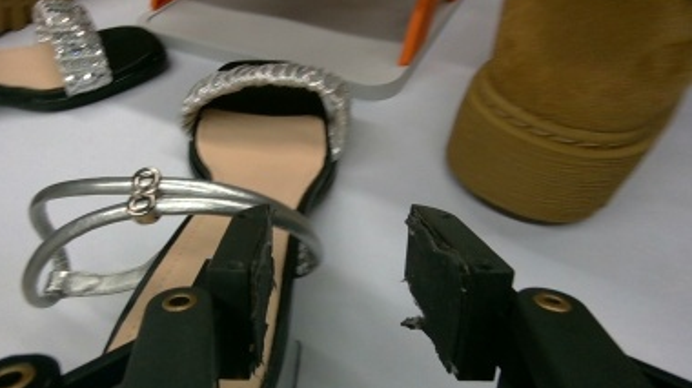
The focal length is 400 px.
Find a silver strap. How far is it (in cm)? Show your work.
Location: (66, 30)
Edges: (54, 51), (95, 31)
Apparent span = √((95 − 54)² + (51 − 31)²) = 46 px
Real span ≈ 3.1 cm
Depth = focal length × real span ÷ apparent span = 400 × 3.1 ÷ 46 = 27.0 cm
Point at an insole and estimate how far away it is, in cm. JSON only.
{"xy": [261, 152], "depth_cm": 21.6}
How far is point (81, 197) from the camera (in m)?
0.225
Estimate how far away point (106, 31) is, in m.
0.316
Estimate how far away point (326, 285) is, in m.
0.180
